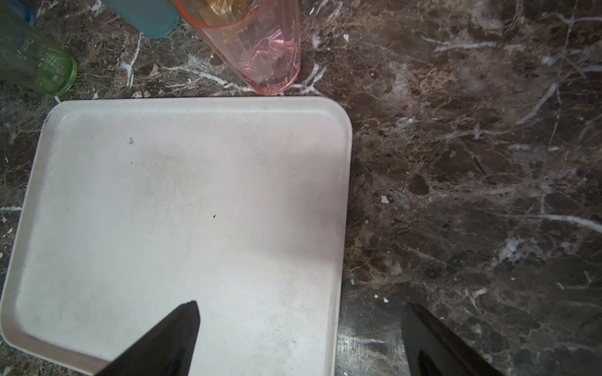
Q1. By how much, and which way, is the tray at (187, 197) off to the side of the gripper, in millimeters?
A1. 119 mm left.

Q2. How much reach is still needed along the approach axis to get level with the short pink tumbler at (256, 43), in millimeters?
A2. 116 mm.

Q3. lateral delta fingertips to the short pink tumbler at (256, 43)
(Unit: millimeters)
A3. 32 mm left.

Q4. How much more forward travel do the fingers need to be level with the tray at (187, 197), in millimeters?
A4. 135 mm.

Q5. What vertical correction in the tool frame aligns the tool tip with the short pink tumbler at (256, 43), in millimeters?
A5. 110 mm up.

